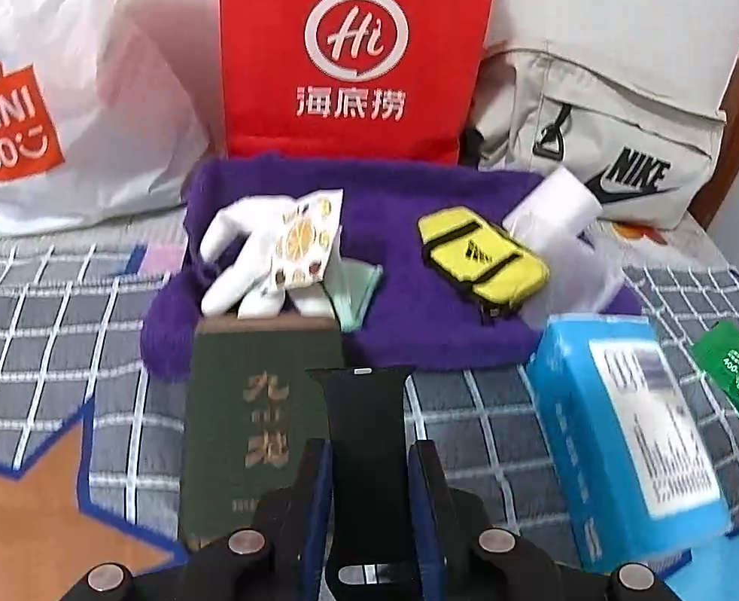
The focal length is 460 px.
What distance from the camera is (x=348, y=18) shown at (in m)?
0.33

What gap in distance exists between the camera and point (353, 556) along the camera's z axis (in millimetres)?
107

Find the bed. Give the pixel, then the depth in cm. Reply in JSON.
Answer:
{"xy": [0, 356], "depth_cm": 26.0}

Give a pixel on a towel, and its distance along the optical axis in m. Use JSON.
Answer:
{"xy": [412, 236], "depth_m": 0.402}

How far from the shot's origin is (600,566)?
196 millimetres

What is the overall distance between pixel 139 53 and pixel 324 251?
8.83 inches

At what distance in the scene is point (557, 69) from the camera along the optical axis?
1.295 feet

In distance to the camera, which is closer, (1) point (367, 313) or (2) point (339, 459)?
(2) point (339, 459)

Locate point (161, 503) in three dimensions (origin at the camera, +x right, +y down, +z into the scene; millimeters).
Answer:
(-112, 107, 213)

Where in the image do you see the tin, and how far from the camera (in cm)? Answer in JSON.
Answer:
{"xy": [255, 415], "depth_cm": 19.8}

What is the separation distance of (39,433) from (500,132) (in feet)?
1.57

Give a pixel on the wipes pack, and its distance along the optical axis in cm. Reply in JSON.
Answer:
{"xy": [624, 424], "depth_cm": 22.2}

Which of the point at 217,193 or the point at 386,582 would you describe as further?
the point at 217,193

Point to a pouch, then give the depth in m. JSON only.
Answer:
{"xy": [482, 258], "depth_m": 0.363}

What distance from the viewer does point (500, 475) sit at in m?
0.26

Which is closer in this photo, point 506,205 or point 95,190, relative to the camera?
point 95,190

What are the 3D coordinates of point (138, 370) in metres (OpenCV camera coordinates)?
(-0.148, 0.043, 0.267)

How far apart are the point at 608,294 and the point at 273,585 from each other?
33.5 cm

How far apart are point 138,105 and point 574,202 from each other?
1.200 feet

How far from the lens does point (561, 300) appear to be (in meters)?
0.34

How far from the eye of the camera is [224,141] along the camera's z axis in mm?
435

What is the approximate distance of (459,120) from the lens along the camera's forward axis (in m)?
0.41
